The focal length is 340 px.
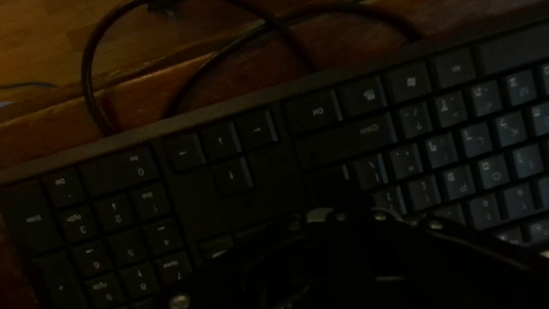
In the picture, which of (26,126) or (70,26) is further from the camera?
(70,26)

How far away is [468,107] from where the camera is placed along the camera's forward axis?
0.174 metres

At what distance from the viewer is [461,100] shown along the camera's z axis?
0.567 ft

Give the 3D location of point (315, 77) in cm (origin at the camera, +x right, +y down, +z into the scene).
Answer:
(2.1, -4.0, 17.6)

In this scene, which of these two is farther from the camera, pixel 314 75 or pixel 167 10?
pixel 167 10

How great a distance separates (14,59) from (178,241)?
4.032 feet

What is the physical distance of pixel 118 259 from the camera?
17.7 cm

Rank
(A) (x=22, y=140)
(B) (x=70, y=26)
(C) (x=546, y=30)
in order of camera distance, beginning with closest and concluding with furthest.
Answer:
(C) (x=546, y=30)
(A) (x=22, y=140)
(B) (x=70, y=26)

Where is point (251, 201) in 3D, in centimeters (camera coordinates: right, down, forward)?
(-1.2, 2.5, 17.7)

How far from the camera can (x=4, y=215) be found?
0.175 m

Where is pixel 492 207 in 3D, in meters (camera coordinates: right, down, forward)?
(0.117, 0.028, 0.178)

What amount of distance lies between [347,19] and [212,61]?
78mm

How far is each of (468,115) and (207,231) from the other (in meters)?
0.150

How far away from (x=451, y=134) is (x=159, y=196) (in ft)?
0.507

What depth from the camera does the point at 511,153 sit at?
176 millimetres

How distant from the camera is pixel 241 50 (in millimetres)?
189

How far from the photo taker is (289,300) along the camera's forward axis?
0.382ft

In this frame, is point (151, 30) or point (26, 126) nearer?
point (26, 126)

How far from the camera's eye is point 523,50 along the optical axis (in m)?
0.171

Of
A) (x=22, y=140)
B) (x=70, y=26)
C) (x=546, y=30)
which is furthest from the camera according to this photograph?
(x=70, y=26)

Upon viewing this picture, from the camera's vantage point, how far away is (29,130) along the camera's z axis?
0.190 metres

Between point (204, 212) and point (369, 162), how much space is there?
0.295ft

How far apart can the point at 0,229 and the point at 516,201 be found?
11.53 inches
